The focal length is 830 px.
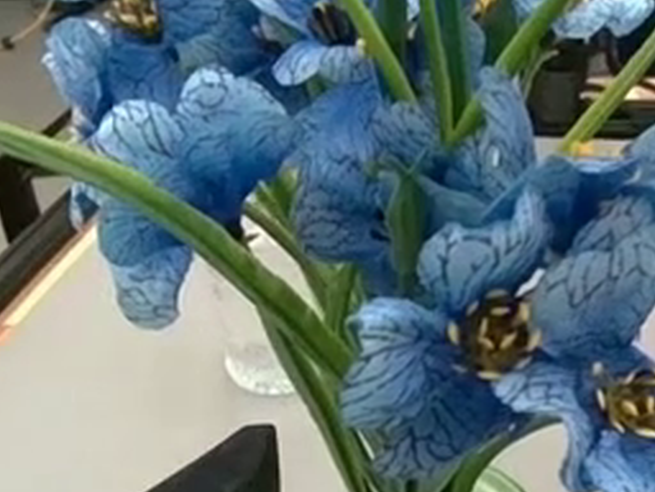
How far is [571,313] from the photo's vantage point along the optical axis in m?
0.085

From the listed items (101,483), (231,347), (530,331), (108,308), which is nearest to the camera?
(530,331)

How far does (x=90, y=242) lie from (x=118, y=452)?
0.775ft

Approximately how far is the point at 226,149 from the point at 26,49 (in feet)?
14.221

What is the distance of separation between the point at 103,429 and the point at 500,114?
0.396 metres

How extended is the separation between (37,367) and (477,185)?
456 millimetres

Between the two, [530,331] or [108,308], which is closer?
[530,331]

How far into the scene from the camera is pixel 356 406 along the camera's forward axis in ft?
0.320

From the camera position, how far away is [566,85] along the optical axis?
69.6cm

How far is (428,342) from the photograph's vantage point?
9.3cm

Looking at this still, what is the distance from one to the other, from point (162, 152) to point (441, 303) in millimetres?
39

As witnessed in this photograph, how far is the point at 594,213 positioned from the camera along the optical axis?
8.9 centimetres

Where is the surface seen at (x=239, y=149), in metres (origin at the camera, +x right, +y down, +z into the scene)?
(-0.011, -0.012, 0.105)

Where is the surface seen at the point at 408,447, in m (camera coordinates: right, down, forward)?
(0.010, 0.025, 0.100)

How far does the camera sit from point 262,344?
1.535 ft

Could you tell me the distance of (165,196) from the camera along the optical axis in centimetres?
10.1

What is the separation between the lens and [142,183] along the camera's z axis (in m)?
0.101

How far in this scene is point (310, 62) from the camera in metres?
0.116

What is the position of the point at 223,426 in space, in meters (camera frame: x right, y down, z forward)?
(-0.056, 0.098, 0.445)

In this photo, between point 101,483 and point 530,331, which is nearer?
point 530,331

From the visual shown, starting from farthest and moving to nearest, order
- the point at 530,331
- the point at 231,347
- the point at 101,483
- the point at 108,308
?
1. the point at 108,308
2. the point at 231,347
3. the point at 101,483
4. the point at 530,331

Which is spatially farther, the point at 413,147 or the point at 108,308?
the point at 108,308

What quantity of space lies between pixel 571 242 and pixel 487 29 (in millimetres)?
45
